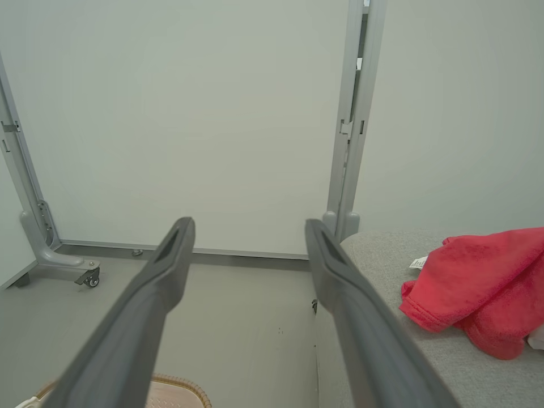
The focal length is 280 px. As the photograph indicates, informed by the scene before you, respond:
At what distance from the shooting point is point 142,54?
688mm

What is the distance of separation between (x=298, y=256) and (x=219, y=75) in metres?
0.596

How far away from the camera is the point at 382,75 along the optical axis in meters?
0.712

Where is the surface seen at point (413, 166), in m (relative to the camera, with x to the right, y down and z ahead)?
(0.380, -0.100, 0.794)

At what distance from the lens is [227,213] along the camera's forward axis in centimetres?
87.0

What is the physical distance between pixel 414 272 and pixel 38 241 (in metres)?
1.010

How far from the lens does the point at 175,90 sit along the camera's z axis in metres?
0.725

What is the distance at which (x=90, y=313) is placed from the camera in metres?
0.738

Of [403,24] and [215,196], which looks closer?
[403,24]

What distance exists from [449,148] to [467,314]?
0.612 metres

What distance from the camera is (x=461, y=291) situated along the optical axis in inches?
11.78

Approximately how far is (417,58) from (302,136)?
0.323 metres

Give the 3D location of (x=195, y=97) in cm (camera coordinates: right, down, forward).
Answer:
(-20.7, -29.1, 73.2)

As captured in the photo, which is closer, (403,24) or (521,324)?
(521,324)

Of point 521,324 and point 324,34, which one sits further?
point 324,34

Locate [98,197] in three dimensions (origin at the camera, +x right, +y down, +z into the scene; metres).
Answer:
(-0.580, -0.021, 0.861)

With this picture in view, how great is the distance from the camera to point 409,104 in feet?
2.412

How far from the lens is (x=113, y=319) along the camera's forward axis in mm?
64

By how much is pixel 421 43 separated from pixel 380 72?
4.12 inches

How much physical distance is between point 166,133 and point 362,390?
81.8 centimetres

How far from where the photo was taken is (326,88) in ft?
2.368
